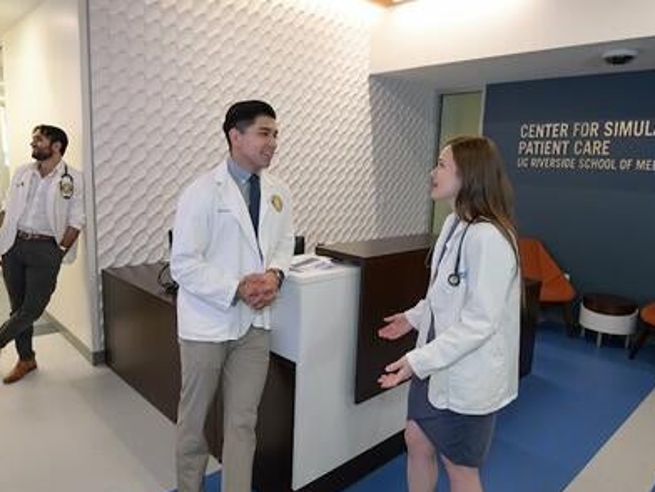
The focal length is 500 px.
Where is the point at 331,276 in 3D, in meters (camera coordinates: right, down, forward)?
(0.01, 0.13, 2.17)

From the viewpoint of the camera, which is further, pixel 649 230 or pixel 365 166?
pixel 365 166

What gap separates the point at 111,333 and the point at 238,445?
2.27 metres

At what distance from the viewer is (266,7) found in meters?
4.58

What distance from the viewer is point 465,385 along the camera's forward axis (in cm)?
164

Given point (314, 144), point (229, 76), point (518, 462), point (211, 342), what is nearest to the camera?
point (211, 342)

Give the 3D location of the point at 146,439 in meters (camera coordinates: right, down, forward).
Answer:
(-1.04, 1.11, 2.84)

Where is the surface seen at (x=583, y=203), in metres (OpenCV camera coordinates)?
(2.71, -0.45, 5.43)

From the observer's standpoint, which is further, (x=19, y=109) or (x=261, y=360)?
(x=19, y=109)

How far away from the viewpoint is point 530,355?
4.07 metres

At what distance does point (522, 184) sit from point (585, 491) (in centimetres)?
393

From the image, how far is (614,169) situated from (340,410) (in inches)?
169

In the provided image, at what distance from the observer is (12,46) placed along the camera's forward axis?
4813mm

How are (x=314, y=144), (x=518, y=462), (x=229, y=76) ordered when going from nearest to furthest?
(x=518, y=462) → (x=229, y=76) → (x=314, y=144)

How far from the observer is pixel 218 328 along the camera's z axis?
185cm

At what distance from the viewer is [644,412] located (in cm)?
357

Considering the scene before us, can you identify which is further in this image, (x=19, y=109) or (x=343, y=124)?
(x=343, y=124)

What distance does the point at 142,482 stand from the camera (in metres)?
2.44

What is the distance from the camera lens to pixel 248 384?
193 centimetres

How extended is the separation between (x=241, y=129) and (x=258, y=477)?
5.40 feet

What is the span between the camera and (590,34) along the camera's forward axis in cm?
397

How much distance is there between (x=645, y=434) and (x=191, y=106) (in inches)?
158

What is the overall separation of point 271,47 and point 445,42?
1675mm
